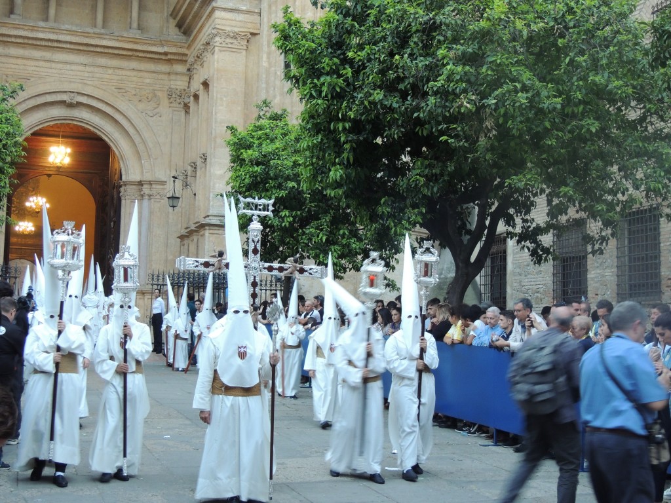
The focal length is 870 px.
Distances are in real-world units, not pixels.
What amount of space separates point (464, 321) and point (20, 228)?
41.1 meters

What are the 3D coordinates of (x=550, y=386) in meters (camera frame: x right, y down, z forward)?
(1.54, 0.97, 6.27)

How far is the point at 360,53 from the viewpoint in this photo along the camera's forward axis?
47.1 ft

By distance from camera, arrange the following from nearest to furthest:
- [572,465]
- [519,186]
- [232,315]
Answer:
1. [572,465]
2. [232,315]
3. [519,186]

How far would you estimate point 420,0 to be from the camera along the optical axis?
14023 mm

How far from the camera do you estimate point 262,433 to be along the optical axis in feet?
26.1

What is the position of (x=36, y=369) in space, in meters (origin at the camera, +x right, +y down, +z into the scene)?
(-3.08, 1.22, 8.99)

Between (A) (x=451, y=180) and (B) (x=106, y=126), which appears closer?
(A) (x=451, y=180)

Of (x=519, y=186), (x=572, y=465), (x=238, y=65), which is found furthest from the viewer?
(x=238, y=65)

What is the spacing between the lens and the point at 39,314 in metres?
9.95

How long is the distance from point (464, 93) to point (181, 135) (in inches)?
1044

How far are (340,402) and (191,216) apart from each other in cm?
2714

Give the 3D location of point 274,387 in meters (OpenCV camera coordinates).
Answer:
(-0.60, 1.33, 8.52)

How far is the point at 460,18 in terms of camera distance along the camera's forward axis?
45.0 feet

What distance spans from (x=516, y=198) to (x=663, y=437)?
10230 millimetres

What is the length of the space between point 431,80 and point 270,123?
10.9 meters

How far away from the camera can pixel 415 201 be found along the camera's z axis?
14.7 meters

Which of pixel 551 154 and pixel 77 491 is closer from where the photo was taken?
pixel 77 491

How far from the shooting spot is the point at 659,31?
12.1m

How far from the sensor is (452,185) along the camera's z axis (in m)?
15.4

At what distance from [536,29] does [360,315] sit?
6.27 m

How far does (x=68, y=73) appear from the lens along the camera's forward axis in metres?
36.4
